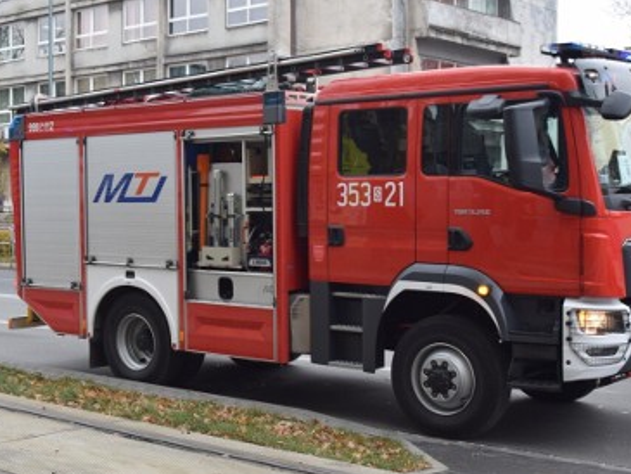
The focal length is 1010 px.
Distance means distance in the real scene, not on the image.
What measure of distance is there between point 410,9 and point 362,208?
33.7 metres

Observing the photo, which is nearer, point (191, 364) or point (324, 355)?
point (324, 355)

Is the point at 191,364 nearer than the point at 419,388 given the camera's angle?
No

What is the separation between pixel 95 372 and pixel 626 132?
615 centimetres

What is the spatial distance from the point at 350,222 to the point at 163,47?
3972cm

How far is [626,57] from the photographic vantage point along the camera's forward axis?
8327 millimetres

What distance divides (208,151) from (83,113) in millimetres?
1745

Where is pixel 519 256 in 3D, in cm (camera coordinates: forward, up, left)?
(765, -15, -151)

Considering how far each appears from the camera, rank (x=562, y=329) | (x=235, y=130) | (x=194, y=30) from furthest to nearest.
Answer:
(x=194, y=30)
(x=235, y=130)
(x=562, y=329)

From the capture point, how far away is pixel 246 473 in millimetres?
6609

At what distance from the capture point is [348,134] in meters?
8.54

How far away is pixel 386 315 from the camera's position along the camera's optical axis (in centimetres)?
846

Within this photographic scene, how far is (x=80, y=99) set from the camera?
36.4 feet

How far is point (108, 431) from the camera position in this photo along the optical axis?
25.3ft

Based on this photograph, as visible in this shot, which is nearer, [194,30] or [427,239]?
[427,239]

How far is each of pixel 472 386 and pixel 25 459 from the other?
133 inches

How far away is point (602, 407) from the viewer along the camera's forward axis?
954 cm

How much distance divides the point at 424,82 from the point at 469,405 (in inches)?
101

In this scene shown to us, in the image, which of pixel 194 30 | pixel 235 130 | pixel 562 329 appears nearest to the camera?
pixel 562 329

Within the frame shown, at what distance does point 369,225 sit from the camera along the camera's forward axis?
8.44 meters

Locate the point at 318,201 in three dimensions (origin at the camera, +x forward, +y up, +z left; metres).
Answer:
(8.72, 0.30, -0.03)

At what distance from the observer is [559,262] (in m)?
7.47

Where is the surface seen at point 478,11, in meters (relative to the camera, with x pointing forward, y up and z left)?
(44.52, 9.82, -7.05)
